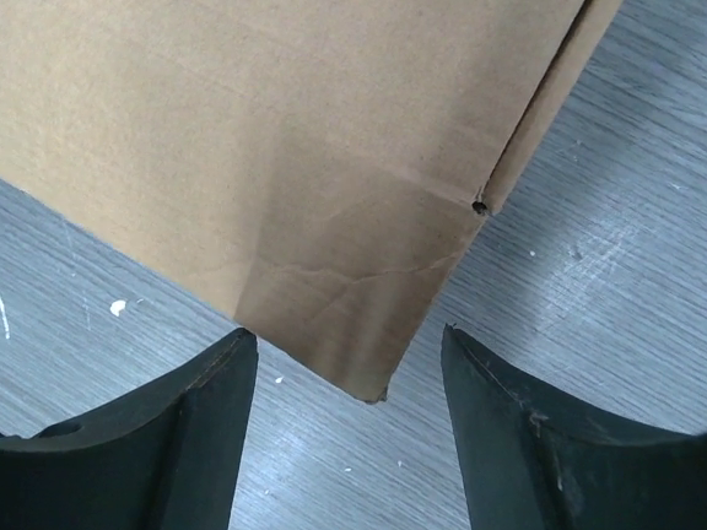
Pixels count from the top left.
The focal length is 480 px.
Query: What depth would a depth sensor at the camera report for the spot at column 637, row 518?
Result: Around 53 millimeters.
Query: What depth would a depth sensor at the camera report for the spot at column 58, row 436?
Result: Around 69 millimeters.
Query: What depth would a depth sensor at the camera report for the spot at column 636, row 376?
Result: Around 164 millimeters.
Query: What depth would a depth sensor at the camera report for the spot at column 446, row 97?
Result: Around 108 millimeters.
